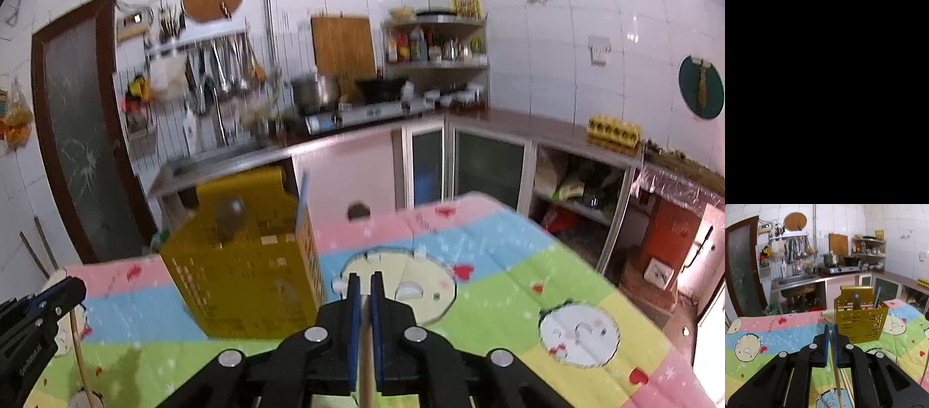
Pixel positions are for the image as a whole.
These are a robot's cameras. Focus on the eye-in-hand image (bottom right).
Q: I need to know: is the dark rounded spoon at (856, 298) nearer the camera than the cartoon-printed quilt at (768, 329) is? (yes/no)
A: yes
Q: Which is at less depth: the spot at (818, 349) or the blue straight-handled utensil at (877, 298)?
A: spot at (818, 349)
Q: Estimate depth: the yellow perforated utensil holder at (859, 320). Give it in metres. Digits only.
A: 0.247
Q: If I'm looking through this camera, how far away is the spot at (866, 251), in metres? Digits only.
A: 1.663
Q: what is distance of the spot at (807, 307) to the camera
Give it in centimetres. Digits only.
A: 147.4
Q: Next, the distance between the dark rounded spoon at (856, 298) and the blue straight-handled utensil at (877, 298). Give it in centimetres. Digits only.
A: 7.9
